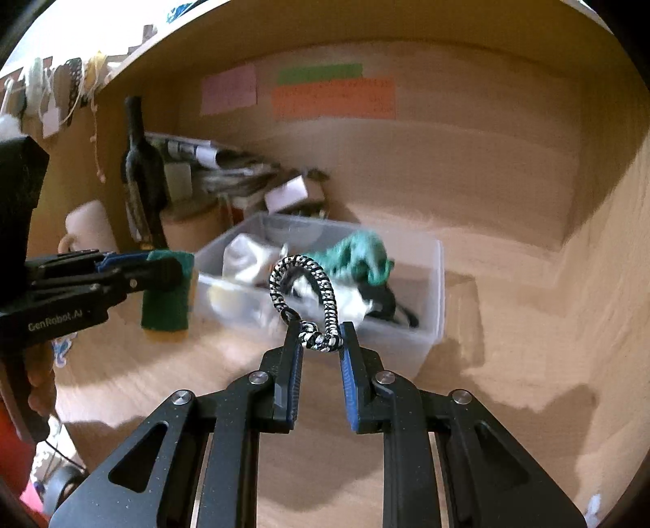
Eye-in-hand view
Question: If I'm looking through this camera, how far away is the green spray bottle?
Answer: not in this picture

Question: For this image, determine the depth of point column 367, row 333.
Answer: around 17.4 cm

Question: Do you see a sponge anywhere?
Answer: yes

Question: Is point column 399, row 76 out past 11 cm from the camera?
Answer: yes

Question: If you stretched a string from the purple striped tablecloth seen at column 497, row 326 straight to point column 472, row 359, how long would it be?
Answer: not in the image

